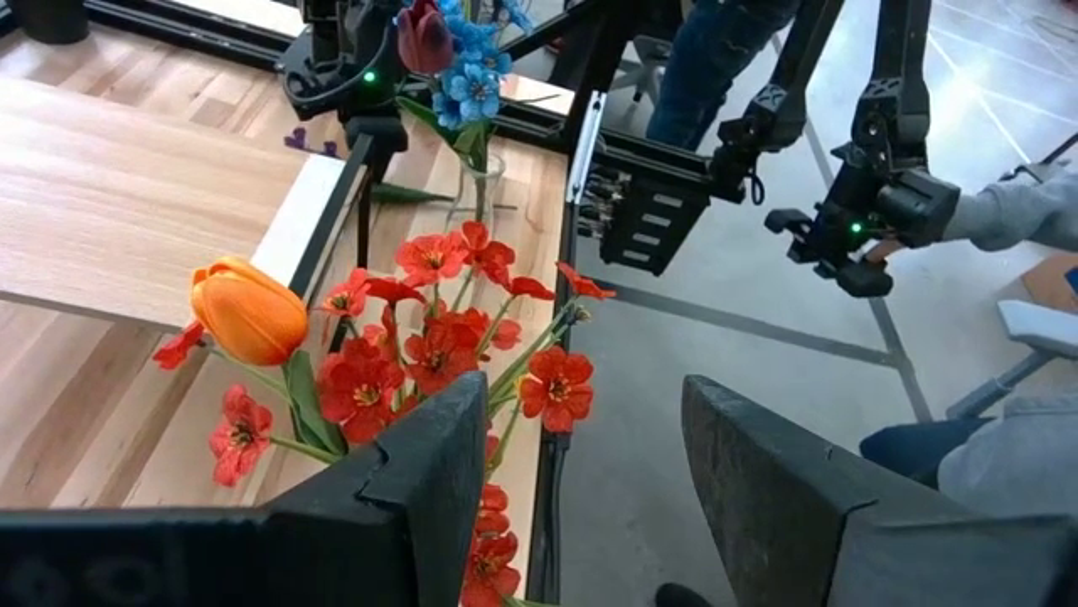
the orange tulip at pixel (248, 311), width Answer: 3.0 cm
In this image, which is closer: the orange tulip at pixel (248, 311) or the dark maroon tulip at pixel (425, 41)? Answer: The orange tulip, by the look of it.
